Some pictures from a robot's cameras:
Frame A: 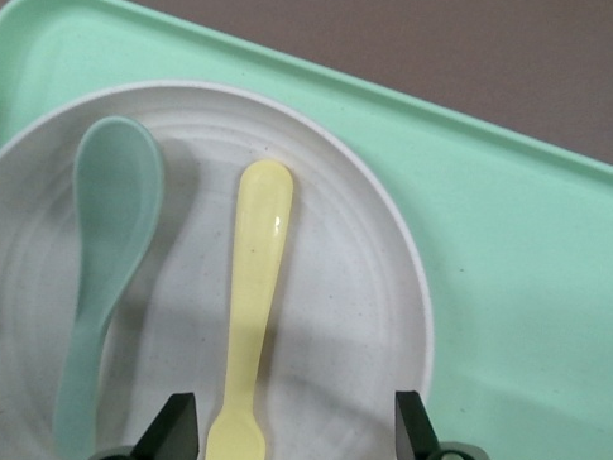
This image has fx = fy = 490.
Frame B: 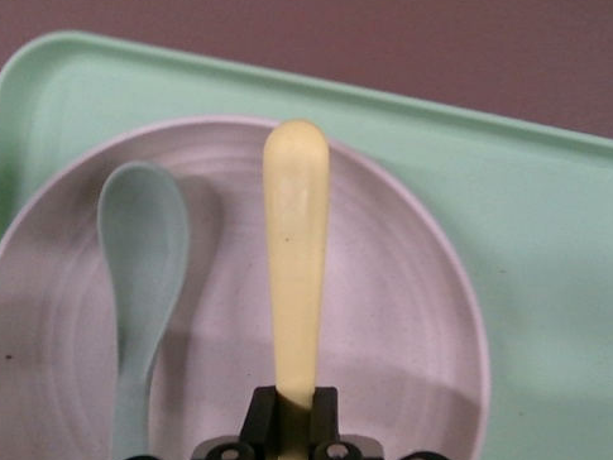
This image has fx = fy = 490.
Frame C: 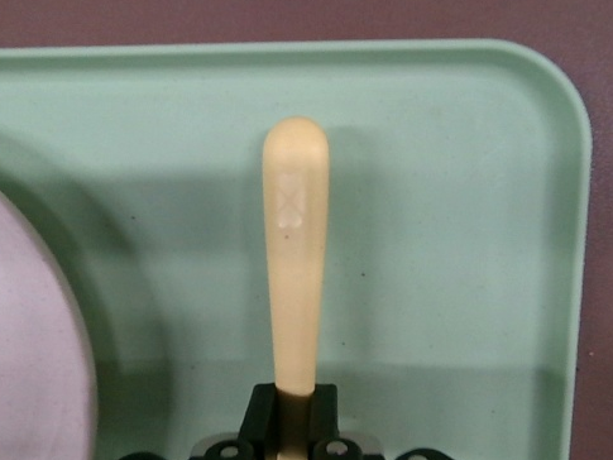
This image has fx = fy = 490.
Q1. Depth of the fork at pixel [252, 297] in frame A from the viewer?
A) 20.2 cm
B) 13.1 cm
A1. A) 20.2 cm

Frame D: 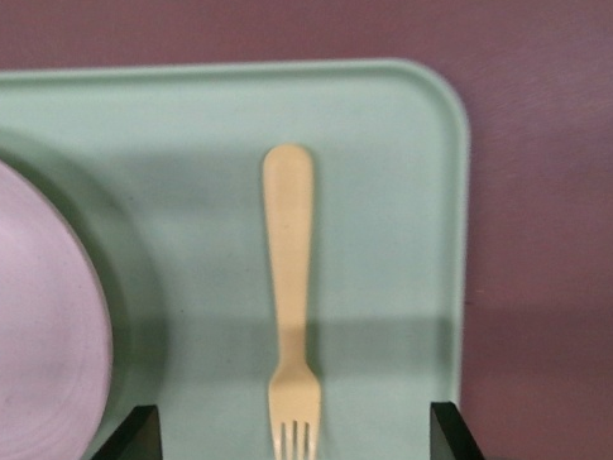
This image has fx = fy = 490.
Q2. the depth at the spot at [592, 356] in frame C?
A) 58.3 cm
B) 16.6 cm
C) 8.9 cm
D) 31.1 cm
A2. B) 16.6 cm

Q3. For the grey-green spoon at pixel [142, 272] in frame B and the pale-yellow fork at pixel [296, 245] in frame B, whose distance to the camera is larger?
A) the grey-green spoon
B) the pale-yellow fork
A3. A) the grey-green spoon

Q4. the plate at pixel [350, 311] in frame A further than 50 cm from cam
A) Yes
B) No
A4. B) No

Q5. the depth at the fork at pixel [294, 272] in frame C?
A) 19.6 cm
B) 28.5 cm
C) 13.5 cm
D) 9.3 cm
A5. C) 13.5 cm

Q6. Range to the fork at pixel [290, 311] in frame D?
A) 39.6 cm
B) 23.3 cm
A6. B) 23.3 cm

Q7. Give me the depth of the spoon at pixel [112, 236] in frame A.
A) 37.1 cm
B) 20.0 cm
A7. B) 20.0 cm

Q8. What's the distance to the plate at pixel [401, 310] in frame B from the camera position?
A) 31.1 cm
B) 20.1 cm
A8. B) 20.1 cm

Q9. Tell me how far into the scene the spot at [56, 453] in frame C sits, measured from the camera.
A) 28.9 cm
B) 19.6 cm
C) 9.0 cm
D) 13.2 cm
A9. B) 19.6 cm

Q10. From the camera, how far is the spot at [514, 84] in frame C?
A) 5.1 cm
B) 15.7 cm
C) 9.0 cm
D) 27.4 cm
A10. B) 15.7 cm

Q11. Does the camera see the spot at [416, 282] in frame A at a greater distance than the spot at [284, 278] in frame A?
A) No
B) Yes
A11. A) No

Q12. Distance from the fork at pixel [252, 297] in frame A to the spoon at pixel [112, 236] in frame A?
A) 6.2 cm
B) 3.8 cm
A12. A) 6.2 cm

